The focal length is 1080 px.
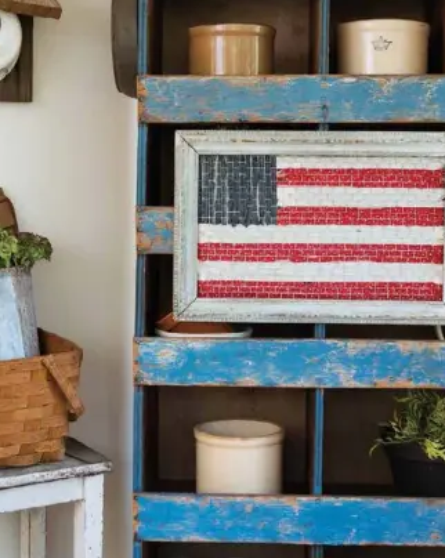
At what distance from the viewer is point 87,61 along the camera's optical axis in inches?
99.2

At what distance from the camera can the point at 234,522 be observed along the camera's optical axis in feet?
7.08

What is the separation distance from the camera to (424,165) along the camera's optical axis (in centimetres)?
213

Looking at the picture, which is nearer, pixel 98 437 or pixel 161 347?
pixel 161 347

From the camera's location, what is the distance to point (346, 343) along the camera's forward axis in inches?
84.1

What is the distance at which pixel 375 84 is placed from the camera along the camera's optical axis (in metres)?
2.10

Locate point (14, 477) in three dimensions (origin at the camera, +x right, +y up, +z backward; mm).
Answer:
(-390, -371, -2045)

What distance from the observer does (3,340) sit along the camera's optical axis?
2117mm

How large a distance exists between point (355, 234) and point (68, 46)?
84 cm

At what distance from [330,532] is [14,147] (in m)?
1.09

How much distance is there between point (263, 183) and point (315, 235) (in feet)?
0.48

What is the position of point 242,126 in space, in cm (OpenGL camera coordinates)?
(4, 32, -226)

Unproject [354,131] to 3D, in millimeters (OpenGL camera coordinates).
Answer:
(259, 289, -2120)

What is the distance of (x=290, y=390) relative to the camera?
8.34ft

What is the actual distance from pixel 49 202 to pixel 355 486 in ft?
3.12

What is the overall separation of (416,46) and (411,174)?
0.88 ft

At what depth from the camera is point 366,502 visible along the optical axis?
2150 mm

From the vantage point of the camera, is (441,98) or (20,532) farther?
(20,532)

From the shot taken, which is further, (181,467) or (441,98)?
(181,467)

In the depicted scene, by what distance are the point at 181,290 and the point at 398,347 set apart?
440 mm

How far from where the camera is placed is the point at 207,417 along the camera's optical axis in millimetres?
2524
